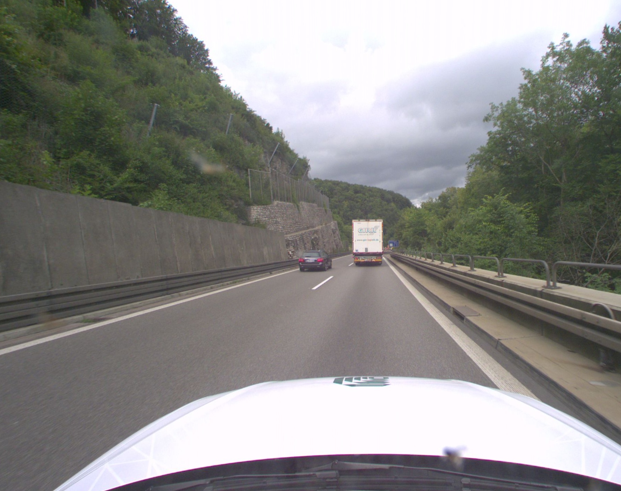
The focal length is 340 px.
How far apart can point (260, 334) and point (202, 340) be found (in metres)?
0.95

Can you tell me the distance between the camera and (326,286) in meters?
13.8

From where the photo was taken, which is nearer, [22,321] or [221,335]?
[221,335]

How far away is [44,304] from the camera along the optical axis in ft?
25.8

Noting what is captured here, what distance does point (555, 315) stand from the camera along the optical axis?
403cm

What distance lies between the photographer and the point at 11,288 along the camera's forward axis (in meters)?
7.85

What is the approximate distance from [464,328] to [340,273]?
48.5 ft

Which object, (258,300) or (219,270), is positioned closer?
(258,300)

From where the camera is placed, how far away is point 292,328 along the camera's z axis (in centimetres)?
663

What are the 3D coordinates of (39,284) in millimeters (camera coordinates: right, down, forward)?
(-5903, 855, 8439)

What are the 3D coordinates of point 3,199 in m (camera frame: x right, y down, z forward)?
(-6.24, -0.93, 8.00)

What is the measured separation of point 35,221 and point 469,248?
884 inches

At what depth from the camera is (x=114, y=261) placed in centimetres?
1066

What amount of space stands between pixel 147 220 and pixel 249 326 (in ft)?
23.6

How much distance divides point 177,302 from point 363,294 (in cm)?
572

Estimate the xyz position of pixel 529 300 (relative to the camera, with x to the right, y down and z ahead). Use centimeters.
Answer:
(333, 83, 471)

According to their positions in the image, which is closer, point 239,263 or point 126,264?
point 126,264

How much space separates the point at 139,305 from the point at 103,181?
8.61 meters

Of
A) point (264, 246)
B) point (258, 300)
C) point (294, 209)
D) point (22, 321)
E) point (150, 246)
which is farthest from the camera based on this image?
point (294, 209)

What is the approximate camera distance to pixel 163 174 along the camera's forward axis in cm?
2117

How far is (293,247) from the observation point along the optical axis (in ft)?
107

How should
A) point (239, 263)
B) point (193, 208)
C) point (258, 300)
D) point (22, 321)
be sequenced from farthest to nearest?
1. point (193, 208)
2. point (239, 263)
3. point (258, 300)
4. point (22, 321)

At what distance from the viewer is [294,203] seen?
40.7m
